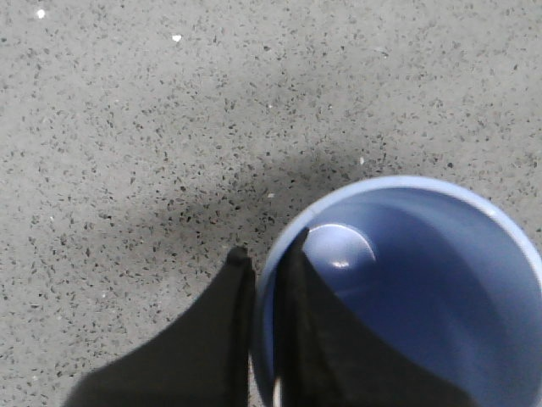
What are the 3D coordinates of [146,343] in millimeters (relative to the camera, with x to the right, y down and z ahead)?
(-21, 27, 70)

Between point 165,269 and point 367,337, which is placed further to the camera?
point 165,269

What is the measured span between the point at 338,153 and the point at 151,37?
0.390 feet

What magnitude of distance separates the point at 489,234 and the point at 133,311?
16.5 centimetres

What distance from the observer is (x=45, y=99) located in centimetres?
22.2

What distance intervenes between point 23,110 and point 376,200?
0.19 meters

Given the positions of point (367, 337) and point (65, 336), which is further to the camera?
point (65, 336)

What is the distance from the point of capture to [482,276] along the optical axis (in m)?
0.13

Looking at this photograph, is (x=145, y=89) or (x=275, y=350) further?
(x=145, y=89)

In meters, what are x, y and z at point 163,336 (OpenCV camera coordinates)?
(-0.019, 0.026, 0.073)

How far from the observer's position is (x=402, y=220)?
154 mm

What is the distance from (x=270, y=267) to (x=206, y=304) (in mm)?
25

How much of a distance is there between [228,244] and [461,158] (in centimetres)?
12.9

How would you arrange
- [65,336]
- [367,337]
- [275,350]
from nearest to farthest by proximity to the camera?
[367,337]
[275,350]
[65,336]

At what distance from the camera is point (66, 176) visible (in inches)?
8.53

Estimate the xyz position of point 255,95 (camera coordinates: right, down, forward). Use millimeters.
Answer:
(-9, -48, 223)

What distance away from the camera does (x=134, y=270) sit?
211mm

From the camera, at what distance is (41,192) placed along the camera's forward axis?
0.22 m

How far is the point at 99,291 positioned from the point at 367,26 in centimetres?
19.7

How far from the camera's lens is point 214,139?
220 millimetres

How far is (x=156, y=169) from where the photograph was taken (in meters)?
0.22

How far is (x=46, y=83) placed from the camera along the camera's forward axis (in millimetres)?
223

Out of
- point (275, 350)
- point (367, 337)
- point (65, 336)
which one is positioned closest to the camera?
point (367, 337)
